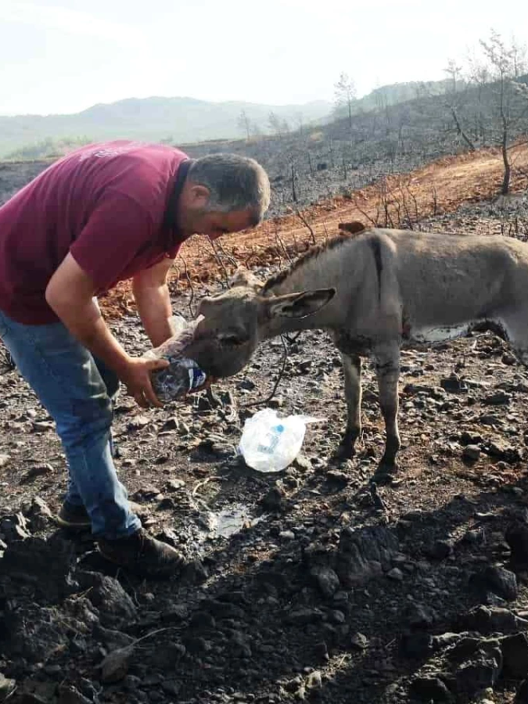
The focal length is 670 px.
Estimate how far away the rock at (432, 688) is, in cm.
291.4
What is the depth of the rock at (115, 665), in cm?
303.3
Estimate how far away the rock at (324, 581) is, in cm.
366.6
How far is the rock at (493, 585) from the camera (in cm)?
363.3
